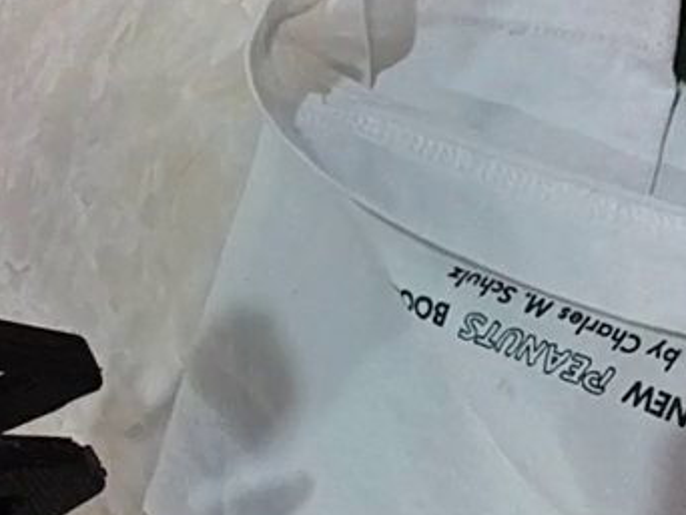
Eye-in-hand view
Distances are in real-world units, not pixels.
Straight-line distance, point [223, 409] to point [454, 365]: 3.6 inches.
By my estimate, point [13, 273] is 12.8 inches from the camera.
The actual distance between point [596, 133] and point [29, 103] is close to 12.1 inches.
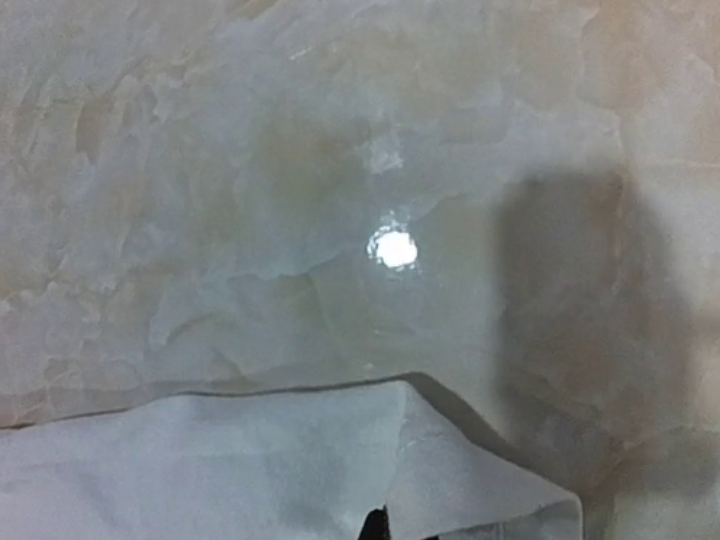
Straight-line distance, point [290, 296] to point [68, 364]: 3.2 inches.
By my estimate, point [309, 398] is 4.6 inches from the camera.
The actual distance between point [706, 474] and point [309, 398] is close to 4.0 inches.
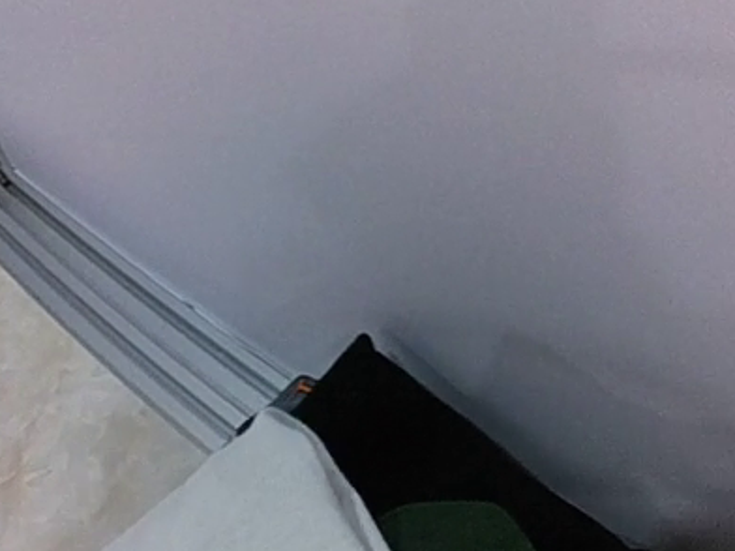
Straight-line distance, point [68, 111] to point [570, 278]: 11.3 inches.
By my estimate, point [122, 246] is 17.0 inches from the camera.
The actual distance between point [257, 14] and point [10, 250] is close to 14.4 inches.
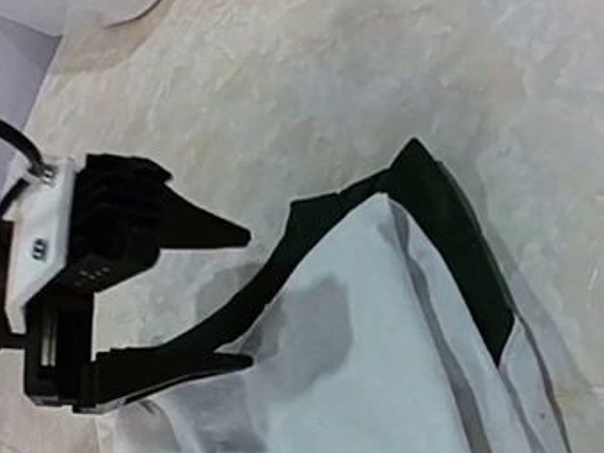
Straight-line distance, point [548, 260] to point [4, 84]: 27.8 inches.
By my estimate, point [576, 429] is 8.2 inches from the camera.
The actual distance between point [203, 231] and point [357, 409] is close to 4.2 inches.
